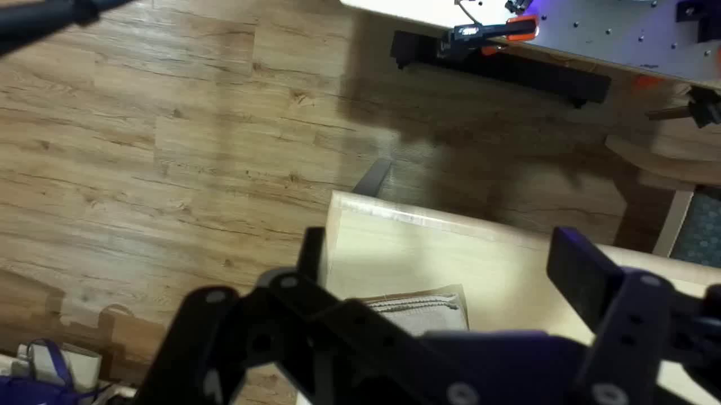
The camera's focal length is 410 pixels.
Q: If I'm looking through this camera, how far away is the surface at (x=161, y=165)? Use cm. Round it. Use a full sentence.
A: Measured from the camera, the surface at (x=161, y=165) is 162 centimetres away.
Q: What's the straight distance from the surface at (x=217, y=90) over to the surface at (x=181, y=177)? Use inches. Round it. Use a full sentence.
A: The vector from the surface at (x=217, y=90) to the surface at (x=181, y=177) has a length of 15 inches.
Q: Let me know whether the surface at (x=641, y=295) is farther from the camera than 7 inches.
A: No
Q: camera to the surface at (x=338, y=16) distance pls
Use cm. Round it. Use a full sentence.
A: The surface at (x=338, y=16) lies at roughly 143 centimetres from the camera.
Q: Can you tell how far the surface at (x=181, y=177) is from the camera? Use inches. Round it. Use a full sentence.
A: The estimated depth of the surface at (x=181, y=177) from the camera is 64 inches.
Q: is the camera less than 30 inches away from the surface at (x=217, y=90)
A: No
